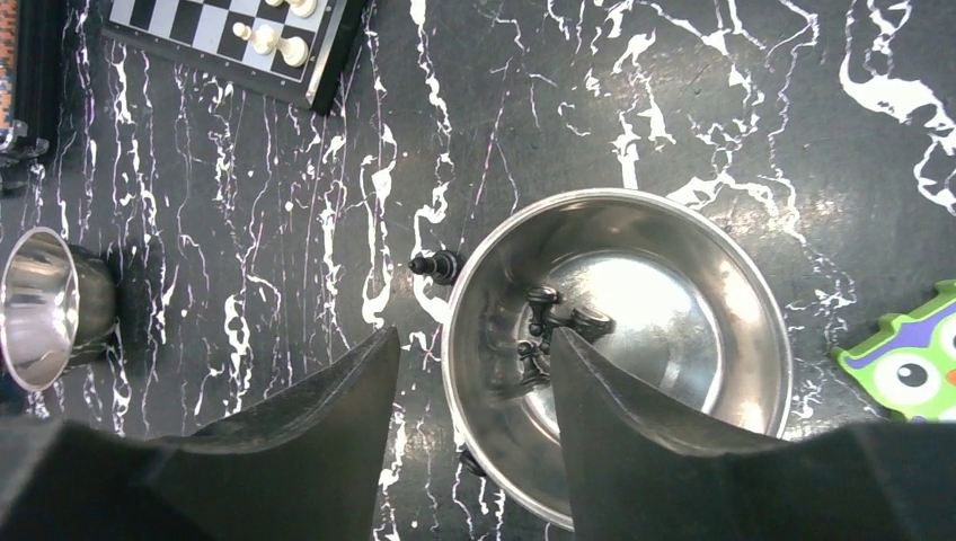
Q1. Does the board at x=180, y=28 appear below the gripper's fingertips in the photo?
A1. No.

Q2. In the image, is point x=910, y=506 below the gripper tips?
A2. Yes.

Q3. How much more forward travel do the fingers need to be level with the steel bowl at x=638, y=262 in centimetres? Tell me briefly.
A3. Something like 7.0 centimeters.

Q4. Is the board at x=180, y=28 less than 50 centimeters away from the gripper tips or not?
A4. Yes.

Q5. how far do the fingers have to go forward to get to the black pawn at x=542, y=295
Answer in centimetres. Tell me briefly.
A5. 6.6 centimeters forward.

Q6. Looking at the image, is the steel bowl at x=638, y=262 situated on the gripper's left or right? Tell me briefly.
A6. Right, I think.

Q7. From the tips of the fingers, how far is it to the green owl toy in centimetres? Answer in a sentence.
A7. That's about 15.0 centimeters.

